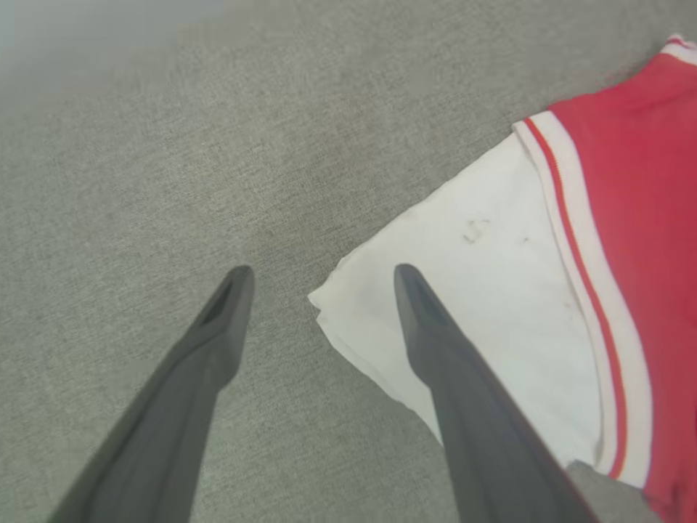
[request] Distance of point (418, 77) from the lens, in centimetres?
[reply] Its depth is about 17.4 cm.
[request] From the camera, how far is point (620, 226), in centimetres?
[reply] I'd estimate 15.8 cm.
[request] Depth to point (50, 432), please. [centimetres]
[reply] About 15.4 cm.
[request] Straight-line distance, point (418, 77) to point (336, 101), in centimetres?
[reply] Roughly 4.3 cm.
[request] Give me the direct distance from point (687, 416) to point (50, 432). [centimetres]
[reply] Estimated: 28.0 cm.
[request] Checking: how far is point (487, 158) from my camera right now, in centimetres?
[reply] Its depth is about 16.5 cm.
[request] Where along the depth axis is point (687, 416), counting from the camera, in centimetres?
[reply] Approximately 14.7 cm.
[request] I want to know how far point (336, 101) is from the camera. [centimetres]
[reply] Close to 17.4 cm.
